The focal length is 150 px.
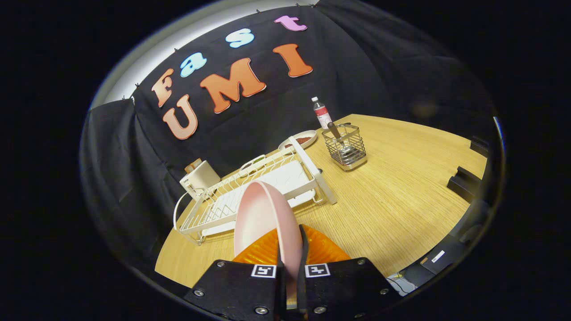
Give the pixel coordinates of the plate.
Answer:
(266,218)

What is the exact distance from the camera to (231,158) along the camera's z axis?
864mm

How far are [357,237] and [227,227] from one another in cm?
29.6

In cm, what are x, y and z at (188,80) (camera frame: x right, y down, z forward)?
(-65.1, -64.6, 60.8)

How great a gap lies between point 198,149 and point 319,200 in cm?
88.4

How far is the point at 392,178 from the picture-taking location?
0.226 m

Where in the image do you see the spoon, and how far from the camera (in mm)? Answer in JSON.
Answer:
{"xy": [335, 132], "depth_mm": 289}

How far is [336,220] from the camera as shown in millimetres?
217

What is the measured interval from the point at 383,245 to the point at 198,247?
0.437m

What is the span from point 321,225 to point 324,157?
0.282m

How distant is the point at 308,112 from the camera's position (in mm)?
765

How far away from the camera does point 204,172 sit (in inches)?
24.67

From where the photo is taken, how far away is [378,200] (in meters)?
0.205

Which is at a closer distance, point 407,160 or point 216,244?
point 407,160

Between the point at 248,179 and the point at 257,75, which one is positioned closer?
the point at 248,179

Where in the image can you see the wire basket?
(344, 147)

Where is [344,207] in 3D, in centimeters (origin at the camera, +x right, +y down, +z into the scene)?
(9.8, 8.3, 23.3)

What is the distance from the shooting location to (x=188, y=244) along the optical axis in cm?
32.0

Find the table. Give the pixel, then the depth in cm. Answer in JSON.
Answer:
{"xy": [401, 200], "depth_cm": 17.5}

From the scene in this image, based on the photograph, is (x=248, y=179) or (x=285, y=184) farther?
(x=248, y=179)

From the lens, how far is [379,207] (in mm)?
192

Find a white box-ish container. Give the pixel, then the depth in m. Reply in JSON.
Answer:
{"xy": [199, 177], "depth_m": 0.570}

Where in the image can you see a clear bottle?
[321, 113]
